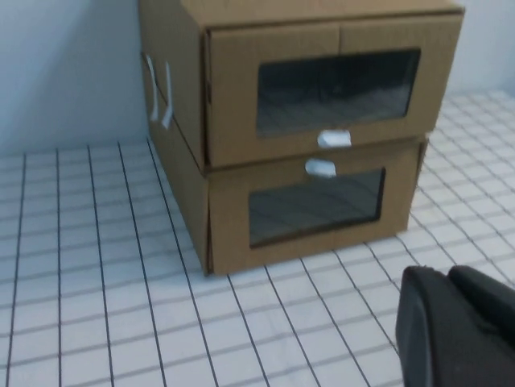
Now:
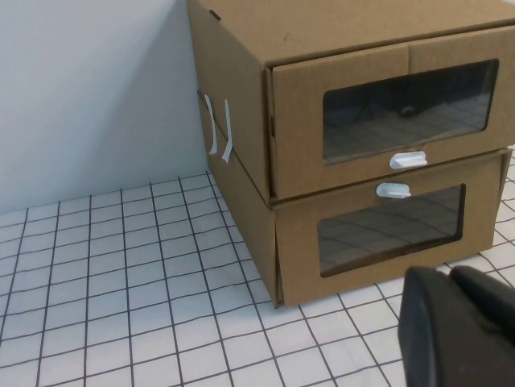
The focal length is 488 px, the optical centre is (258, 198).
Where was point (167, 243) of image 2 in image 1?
[103, 208]
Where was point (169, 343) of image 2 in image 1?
[98, 304]
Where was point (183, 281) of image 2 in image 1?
[117, 245]
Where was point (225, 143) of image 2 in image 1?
[165, 109]
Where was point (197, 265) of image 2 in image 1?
[131, 230]
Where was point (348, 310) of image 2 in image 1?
[273, 280]
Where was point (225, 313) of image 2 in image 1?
[156, 277]
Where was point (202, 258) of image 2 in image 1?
[137, 224]
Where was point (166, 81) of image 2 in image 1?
[109, 43]
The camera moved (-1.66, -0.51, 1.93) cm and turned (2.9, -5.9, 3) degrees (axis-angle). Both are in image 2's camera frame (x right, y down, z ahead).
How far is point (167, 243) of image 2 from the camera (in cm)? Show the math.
In image 1: (103, 208)
Lens distortion: small
With the camera's turn undone = (103, 208) rotated by (-2.9, 5.9, -3) degrees = (158, 239)
Disparity in x = 158 - 167 = -9 px, too small to triangulate
Depth ≈ 66.6 cm
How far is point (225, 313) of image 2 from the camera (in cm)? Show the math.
In image 1: (156, 277)
Lens distortion: small
With the camera's turn undone = (156, 277) rotated by (-2.9, 5.9, -3) degrees = (212, 305)
Disparity in x = 212 - 225 = -13 px
Pixels from centre = 212 - 258 = -46 px
Depth = (focal length × move right - pixels from centre × move ahead) / disparity = (488 × (-1.66) - (-46) × 1.93) / (-13) = (-810.08 - (-88.78)) / (-13) = -721.3 / (-13) = 55.5 cm
